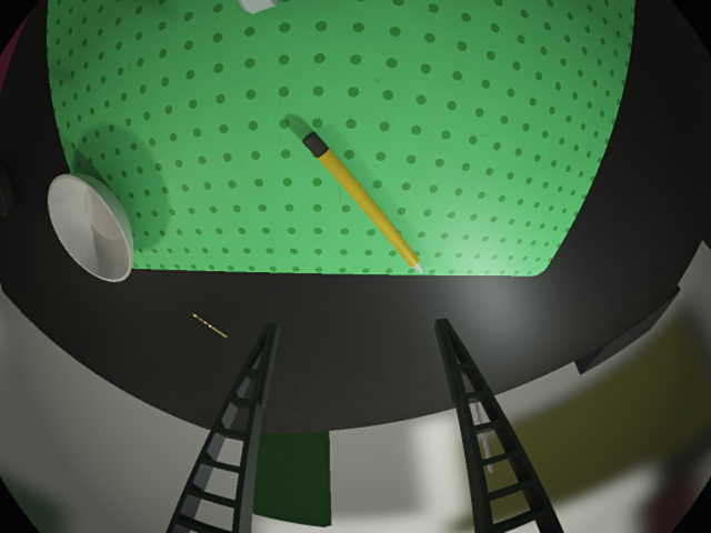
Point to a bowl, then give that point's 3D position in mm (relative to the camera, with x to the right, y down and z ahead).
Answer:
(91, 225), at (-265, -41, 158)

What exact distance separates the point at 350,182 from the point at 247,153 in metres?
0.071

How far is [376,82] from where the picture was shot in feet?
0.396

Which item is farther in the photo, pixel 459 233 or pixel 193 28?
pixel 459 233

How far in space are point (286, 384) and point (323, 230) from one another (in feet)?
1.087

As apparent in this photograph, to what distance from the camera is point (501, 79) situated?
0.373 ft

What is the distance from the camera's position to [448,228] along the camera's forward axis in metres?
0.195

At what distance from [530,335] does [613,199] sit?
0.842ft

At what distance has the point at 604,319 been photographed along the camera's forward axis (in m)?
0.361

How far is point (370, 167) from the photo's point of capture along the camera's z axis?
0.521 ft

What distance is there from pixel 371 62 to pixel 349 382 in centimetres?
42.3

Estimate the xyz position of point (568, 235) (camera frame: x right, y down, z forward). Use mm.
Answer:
(223, -32, 203)

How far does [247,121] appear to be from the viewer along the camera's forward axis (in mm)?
131

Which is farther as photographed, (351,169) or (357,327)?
(357,327)

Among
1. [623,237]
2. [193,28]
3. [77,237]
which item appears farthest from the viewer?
[623,237]

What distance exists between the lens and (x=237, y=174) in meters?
0.155

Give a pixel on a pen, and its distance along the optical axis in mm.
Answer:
(360,197), 163 mm

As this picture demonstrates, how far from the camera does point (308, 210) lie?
0.179 m

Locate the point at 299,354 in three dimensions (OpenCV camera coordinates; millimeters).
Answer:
(-75, 119, 326)
